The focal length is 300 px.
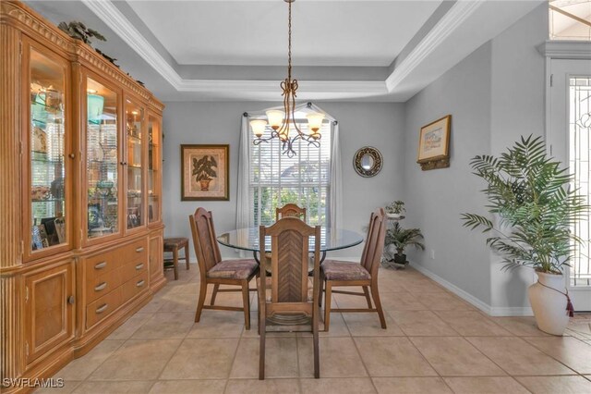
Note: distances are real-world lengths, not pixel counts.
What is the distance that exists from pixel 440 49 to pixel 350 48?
3.60 ft

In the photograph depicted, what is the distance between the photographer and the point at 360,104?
4.79 m

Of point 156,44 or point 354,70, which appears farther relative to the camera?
point 354,70

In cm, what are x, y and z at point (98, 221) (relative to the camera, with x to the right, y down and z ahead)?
(-159, 20, 241)

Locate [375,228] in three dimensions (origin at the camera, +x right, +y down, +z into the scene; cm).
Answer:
(74, 29, 274)

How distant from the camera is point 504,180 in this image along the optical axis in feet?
9.21

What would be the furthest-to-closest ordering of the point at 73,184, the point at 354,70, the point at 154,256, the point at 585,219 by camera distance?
the point at 354,70 > the point at 154,256 > the point at 585,219 > the point at 73,184

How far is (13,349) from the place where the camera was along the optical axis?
163 cm

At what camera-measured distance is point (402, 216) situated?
4320 mm

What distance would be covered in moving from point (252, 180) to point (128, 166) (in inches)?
81.4

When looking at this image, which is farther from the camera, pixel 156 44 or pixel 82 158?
pixel 156 44

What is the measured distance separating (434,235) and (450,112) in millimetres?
1534

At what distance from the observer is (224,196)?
470cm

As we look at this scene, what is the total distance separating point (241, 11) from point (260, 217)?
284cm

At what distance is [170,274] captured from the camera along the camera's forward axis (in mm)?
4164

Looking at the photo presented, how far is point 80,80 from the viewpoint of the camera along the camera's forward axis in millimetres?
2117

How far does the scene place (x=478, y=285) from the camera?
299 cm

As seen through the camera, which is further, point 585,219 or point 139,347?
point 585,219

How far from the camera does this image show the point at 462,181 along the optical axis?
3.25 metres

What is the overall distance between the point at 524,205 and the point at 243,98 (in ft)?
12.3

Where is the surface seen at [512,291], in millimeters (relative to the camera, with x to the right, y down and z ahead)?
(2046, 890, 2801)

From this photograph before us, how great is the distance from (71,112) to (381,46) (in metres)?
3.31

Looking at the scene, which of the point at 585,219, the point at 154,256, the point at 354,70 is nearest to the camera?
the point at 585,219
